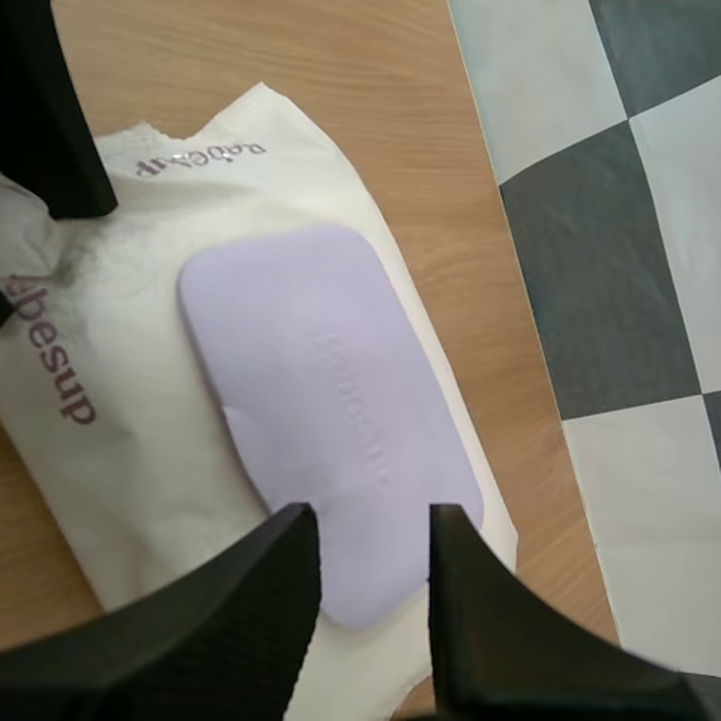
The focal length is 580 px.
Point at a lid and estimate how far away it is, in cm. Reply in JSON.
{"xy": [332, 404], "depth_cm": 16.4}
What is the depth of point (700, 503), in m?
0.309
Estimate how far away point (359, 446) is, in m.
0.167
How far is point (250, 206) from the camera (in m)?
0.170
